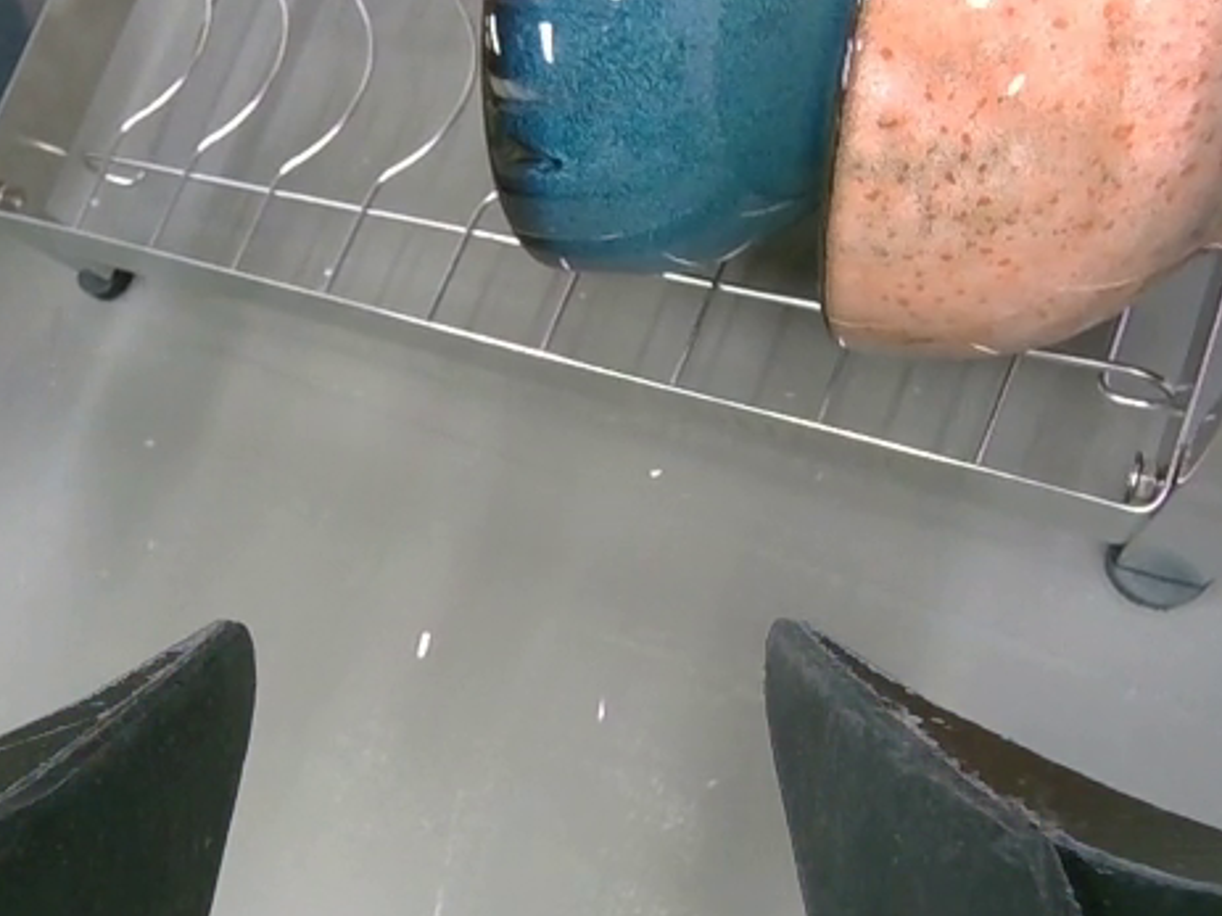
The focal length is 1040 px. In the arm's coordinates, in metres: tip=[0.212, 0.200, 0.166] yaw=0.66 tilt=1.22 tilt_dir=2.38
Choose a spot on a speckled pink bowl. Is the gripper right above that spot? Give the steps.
Speckled pink bowl: at (1093, 38)
Going straight down, the gripper lands at: (719, 739)
Offset right in the image ≈ 0.089 m
Offset up in the image ≈ 0.080 m
Image right, in the arm's axes = (cos(yaw), sin(yaw)) = (cos(0.66), sin(0.66)) = (0.790, 0.613)
Image up, in the arm's axes = (-sin(yaw), cos(yaw)) = (-0.613, 0.790)
Move = offset right · image right + offset up · image up = 0.089 · (0.790, 0.613) + 0.080 · (-0.613, 0.790) = (0.021, 0.118) m
New position = tip + move = (0.212, 0.200) + (0.021, 0.118) = (0.233, 0.318) m
Length of the move = √(0.021² + 0.118²) = 0.120 m
Lined up (within 0.02 m)? 0.120 ≥ 0.02, so no
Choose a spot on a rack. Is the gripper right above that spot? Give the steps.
Rack: at (244, 104)
Going straight down, the gripper lands at: (719, 739)
Offset right in the image ≈ -0.175 m
Offset up in the image ≈ 0.254 m
Image right, in the arm's axes = (cos(yaw), sin(yaw)) = (cos(0.66), sin(0.66)) = (0.790, 0.613)
Image up, in the arm's axes = (-sin(yaw), cos(yaw)) = (-0.613, 0.790)
Move = offset right · image right + offset up · image up = -0.175 · (0.790, 0.613) + 0.254 · (-0.613, 0.790) = (-0.294, 0.093) m
New position = tip + move = (0.212, 0.200) + (-0.294, 0.093) = (-0.082, 0.293) m
Length of the move = √((-0.294)² + 0.093²) = 0.308 m
Lined up (within 0.02 m)? 0.308 ≥ 0.02, so no
